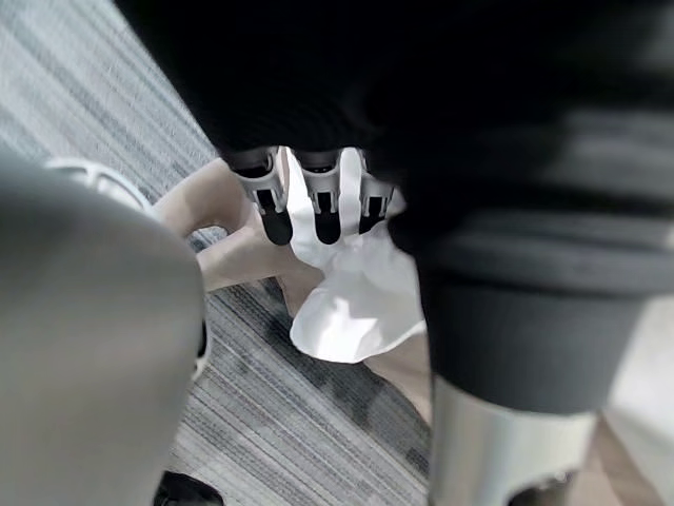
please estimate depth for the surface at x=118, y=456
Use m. 0.135 metres
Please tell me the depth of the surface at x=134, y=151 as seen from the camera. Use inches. 18.3 inches
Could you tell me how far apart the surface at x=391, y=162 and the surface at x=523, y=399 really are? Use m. 0.056 metres
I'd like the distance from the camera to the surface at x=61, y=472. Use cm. 11.2 centimetres
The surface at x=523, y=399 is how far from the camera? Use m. 0.066 metres
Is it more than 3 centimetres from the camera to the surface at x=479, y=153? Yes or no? yes
